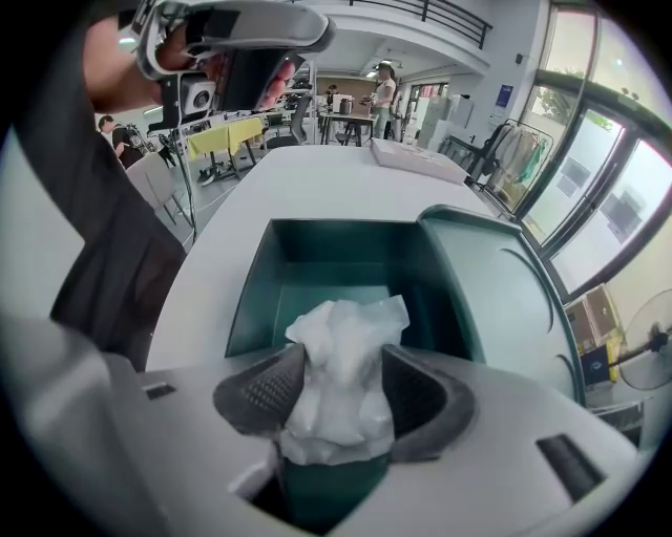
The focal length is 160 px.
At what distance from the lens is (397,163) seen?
35.1cm

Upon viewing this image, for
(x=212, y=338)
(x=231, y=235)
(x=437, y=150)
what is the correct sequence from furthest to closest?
(x=437, y=150) > (x=231, y=235) > (x=212, y=338)

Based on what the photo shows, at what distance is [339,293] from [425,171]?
418mm

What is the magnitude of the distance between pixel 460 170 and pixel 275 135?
2815 mm

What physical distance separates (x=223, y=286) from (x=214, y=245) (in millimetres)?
70

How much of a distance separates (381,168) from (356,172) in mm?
81

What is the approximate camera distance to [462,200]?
0.313 meters

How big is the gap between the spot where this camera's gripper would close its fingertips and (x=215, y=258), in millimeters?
168

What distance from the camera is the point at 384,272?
0.168m

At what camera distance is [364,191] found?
277 millimetres

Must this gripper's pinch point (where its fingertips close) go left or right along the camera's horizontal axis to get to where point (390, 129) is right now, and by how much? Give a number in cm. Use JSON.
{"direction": "right", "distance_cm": 95.2}

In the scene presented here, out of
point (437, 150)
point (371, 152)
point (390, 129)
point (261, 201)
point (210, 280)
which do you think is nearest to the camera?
point (210, 280)

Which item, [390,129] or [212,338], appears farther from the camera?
[390,129]

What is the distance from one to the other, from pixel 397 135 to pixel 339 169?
348.2cm

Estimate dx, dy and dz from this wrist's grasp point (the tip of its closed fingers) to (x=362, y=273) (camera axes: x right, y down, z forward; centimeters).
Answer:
(3.0, -4.5, 6.0)

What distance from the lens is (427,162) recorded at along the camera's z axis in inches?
13.48

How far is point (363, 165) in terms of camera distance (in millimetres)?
360

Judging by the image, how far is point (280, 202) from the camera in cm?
23.7

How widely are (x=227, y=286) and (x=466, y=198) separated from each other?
0.516 m

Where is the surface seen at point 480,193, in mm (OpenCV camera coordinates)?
(2811, -1456, 2415)

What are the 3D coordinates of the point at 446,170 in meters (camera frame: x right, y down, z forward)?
(0.292, -0.263, 0.351)

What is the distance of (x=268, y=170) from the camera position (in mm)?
313

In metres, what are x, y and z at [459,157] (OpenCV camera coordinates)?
(2.255, -2.056, 2.248)

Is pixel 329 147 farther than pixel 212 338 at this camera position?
Yes

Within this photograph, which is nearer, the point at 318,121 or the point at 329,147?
the point at 329,147

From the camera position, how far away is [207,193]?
58.71 inches
